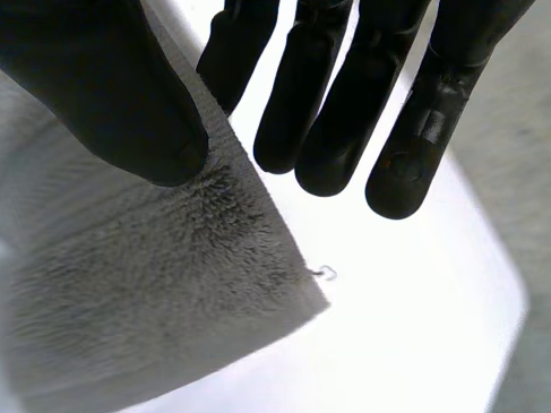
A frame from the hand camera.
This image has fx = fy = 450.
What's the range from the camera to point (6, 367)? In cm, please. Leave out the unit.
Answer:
22.8
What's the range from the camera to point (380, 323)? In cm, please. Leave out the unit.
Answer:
43.6
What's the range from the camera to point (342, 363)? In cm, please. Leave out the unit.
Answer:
38.3
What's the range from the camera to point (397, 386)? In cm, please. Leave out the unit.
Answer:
41.9
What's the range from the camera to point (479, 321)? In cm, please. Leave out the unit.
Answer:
56.4
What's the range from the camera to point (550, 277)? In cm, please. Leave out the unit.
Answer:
67.9
